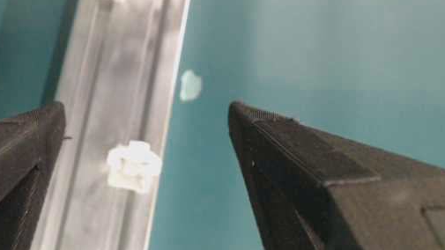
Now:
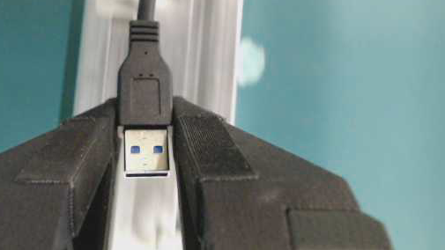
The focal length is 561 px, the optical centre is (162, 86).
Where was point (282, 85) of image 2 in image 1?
[214, 108]
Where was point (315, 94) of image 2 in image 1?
hidden
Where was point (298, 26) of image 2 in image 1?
[228, 69]
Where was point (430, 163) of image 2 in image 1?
hidden
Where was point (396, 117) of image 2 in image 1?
hidden
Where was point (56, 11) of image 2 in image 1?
[54, 39]
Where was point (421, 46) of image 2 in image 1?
[315, 91]
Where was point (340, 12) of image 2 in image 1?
[259, 62]
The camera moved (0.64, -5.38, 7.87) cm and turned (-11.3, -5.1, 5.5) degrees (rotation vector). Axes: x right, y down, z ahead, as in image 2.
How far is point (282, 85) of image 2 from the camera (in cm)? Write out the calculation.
Match in image 1: (214, 108)
Lens distortion: small
Corrected for the turn = (214, 108) rotated by (11.3, 5.1, -5.5) degrees = (263, -11)
Shift in y = -11 − 85 = -96 px
Pixels from centre = -11 − 86 = -97 px
Depth = (focal length × move down − pixels from centre × move ahead) / shift = (561 × (-5.38) − (-97) × 7.87) / (-96) = (-3018.18 − (-763.39)) / (-96) = -2254.79 / (-96) = 23.5 cm
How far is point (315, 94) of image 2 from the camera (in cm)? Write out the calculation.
Match in image 1: hidden, so can't triangulate
Depth by eye ≈ 23.5 cm
